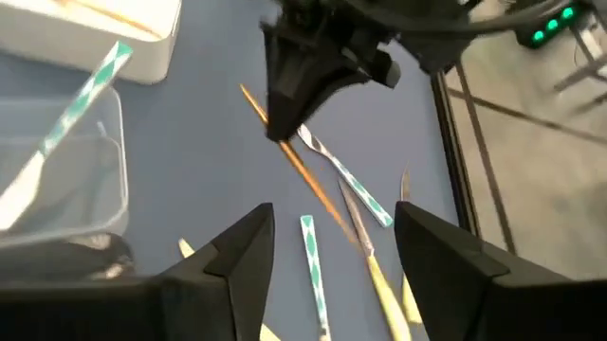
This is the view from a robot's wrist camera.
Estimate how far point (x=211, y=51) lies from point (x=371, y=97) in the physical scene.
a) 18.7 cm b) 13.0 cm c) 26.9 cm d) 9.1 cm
c
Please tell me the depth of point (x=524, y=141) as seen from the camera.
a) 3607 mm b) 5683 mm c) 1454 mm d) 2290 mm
d
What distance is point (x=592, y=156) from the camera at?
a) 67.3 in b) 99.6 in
b
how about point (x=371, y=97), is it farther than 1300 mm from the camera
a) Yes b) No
b
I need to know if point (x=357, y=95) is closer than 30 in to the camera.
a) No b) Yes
b
